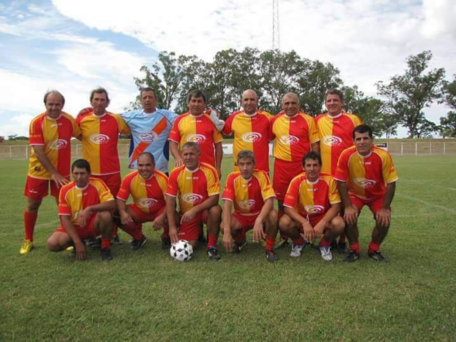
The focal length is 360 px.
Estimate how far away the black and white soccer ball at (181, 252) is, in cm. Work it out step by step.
Edges: (169, 250), (193, 250)
Actual size ≈ 26.3 cm
Size in the image = 193 − 169 = 24 px
Depth = focal length × actual size ÷ size in the image = 360 × 26.3 ÷ 24 = 394.5 cm
